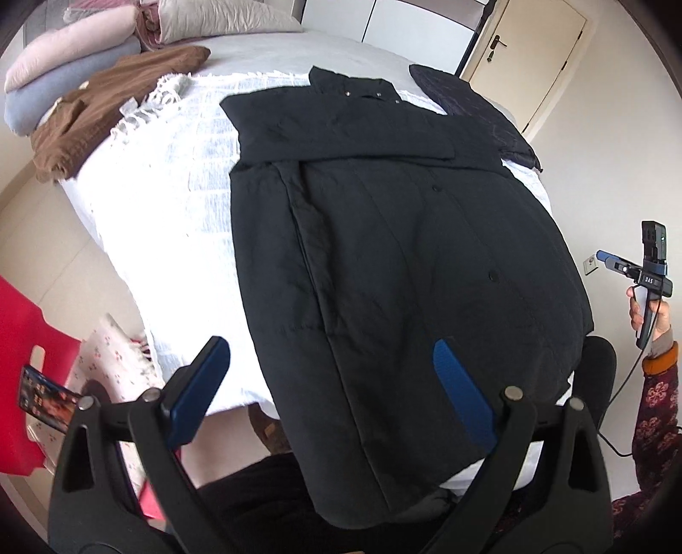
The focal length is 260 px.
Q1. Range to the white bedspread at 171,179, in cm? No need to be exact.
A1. roughly 29 centimeters

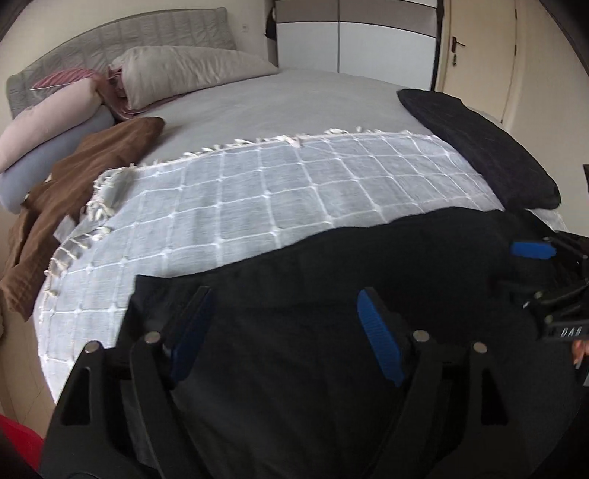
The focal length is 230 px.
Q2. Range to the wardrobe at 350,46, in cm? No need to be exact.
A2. roughly 145 centimeters

